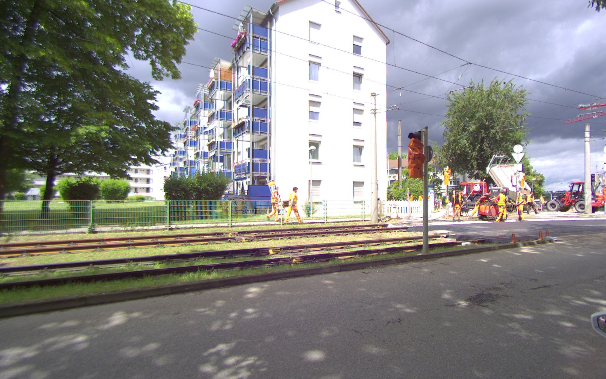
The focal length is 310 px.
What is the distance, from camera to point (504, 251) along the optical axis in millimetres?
8092

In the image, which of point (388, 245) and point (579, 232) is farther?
point (579, 232)

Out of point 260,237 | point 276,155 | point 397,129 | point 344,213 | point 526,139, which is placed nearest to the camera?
point 260,237

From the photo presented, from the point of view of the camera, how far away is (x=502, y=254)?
7.66 meters

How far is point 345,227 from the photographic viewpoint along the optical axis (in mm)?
12753

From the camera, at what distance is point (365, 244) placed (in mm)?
10031

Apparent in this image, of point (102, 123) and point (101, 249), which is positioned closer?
point (101, 249)

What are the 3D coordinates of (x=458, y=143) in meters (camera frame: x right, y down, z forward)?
(23.40, -7.12, 47.46)

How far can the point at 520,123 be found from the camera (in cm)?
5043

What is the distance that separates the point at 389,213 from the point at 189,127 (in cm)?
3540

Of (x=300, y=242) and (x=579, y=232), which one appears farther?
(x=579, y=232)

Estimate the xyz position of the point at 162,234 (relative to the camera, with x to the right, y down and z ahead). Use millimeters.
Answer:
(-4912, 1420, 10653)

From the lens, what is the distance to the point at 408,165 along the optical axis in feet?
26.1

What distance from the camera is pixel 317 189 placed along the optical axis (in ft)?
74.6

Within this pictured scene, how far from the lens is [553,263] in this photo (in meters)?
6.75

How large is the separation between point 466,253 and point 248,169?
1600cm

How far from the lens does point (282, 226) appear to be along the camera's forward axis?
12993 millimetres

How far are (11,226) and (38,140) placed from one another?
10.3 ft

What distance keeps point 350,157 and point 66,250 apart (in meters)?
19.1

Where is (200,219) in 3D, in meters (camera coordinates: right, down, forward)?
(-5.00, 1.29, 14.78)

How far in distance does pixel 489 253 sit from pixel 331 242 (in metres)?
4.26

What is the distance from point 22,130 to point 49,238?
19.2 ft

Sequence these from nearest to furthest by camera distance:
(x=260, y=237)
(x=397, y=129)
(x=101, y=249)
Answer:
(x=101, y=249)
(x=260, y=237)
(x=397, y=129)
